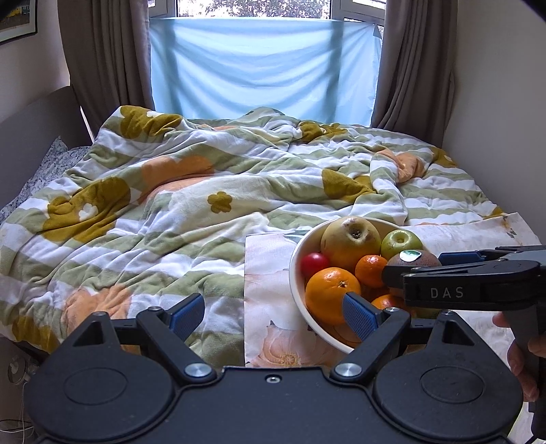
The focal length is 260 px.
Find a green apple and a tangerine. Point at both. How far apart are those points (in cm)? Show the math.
Green apple: pixel (401, 239), depth ~ 25.4 cm
Tangerine: pixel (327, 287), depth ~ 22.8 cm
Gap across the image ~ 10.0 cm
Depth gap = 25.4 - 22.8 = 2.6 cm
Straight-line distance = sqrt(gap across the image**2 + depth gap**2) = sqrt(10.0**2 + 2.6**2) = 10.3 cm
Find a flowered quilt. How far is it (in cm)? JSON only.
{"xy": [150, 221], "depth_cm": 63.2}
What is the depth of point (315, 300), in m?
0.230
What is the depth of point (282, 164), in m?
0.792
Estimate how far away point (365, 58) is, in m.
1.133
